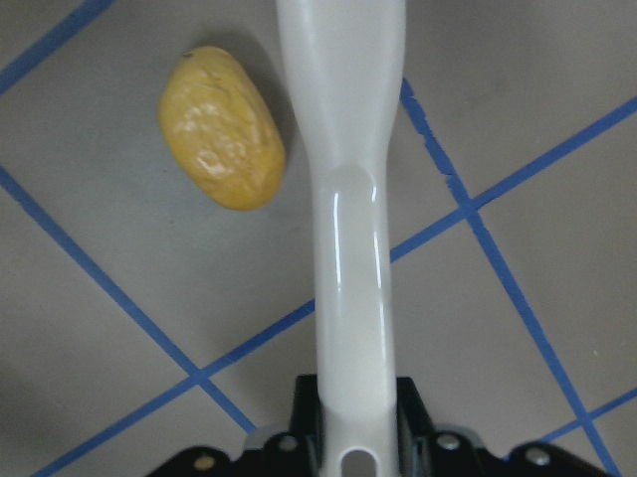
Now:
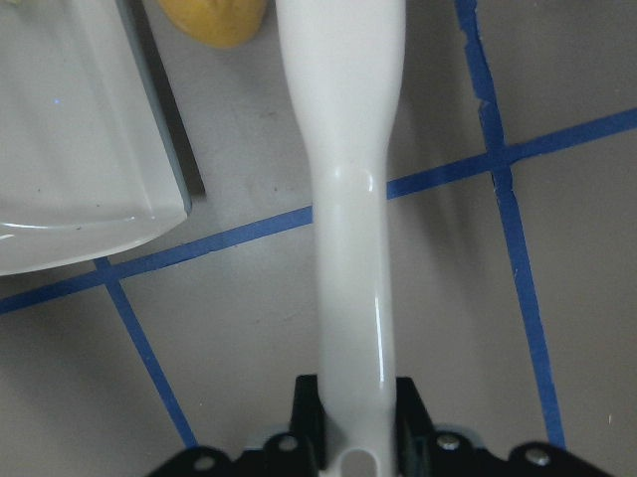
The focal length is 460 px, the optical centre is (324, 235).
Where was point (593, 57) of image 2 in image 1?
[515, 124]
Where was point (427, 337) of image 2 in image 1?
[452, 343]
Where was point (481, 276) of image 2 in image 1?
[479, 290]
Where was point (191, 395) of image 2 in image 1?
hidden
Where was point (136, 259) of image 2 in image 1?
[220, 359]
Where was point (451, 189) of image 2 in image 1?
[441, 239]
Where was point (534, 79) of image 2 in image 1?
[479, 150]
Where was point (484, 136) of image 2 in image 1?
[454, 198]
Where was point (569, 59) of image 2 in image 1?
[499, 130]
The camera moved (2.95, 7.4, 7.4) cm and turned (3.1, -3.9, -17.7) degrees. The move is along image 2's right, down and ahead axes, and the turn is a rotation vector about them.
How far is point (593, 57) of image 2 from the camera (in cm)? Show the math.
Same point in image 1: (515, 124)
Lens distortion: small
Corrected for the turn = (515, 124) rotated by (-3.1, 3.9, 17.7) degrees = (573, 216)
Parallax in y = 216 - 57 = 159 px
Pixels from centre = 216 - 235 = -19 px
Depth = (focal length * move down - pixels from centre * move ahead) / parallax = (460 * 7.4 - (-19) * 7.4) / 159 = (3404 - (-140.6)) / 159 = 3544.6 / 159 = 22.3 cm
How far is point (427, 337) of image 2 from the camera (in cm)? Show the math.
Same point in image 1: (452, 343)
Lens distortion: small
Corrected for the turn = (452, 343) rotated by (-3.1, 3.9, 17.7) degrees = (444, 412)
Parallax in y = 412 - 337 = 75 px
Pixels from centre = 412 - 235 = 177 px
Depth = (focal length * move down - pixels from centre * move ahead) / parallax = (460 * 7.4 - 177 * 7.4) / 75 = (3404 - 1309.8) / 75 = 2094.2 / 75 = 27.9 cm
